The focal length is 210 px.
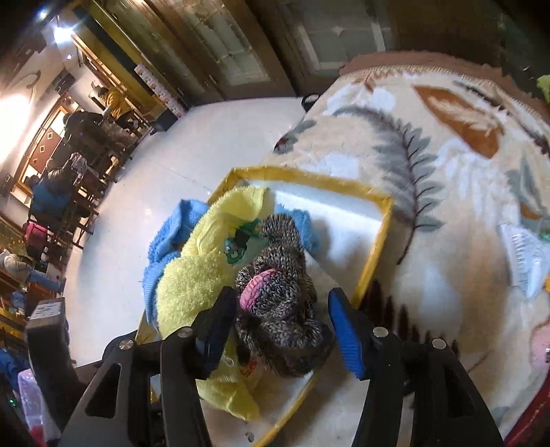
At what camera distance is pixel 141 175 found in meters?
1.676

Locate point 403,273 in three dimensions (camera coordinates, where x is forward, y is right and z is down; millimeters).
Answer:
(150, 100, 30)

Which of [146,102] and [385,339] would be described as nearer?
[385,339]

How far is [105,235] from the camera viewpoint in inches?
61.77

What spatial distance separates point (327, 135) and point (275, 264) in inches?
8.26

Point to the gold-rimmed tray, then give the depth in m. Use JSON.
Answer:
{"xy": [374, 248], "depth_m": 0.127}

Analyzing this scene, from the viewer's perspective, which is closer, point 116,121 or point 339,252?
point 339,252

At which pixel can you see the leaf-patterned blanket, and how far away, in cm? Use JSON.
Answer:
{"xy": [446, 172], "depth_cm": 15.9}

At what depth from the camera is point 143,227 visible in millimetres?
1196

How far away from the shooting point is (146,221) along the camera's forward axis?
1.214 meters

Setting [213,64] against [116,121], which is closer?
[213,64]

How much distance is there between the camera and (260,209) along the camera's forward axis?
0.208 meters

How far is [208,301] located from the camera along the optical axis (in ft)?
0.417

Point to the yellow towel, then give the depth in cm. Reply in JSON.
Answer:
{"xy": [196, 282], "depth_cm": 13.0}

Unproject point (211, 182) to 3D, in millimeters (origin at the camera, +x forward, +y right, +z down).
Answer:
(1049, -362, -282)

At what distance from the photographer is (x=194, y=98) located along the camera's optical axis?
182.0 cm

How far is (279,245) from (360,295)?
5.8 cm

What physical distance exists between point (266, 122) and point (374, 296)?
1204 mm

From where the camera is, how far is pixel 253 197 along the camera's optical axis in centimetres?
20.8

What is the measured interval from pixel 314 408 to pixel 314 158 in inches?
10.11
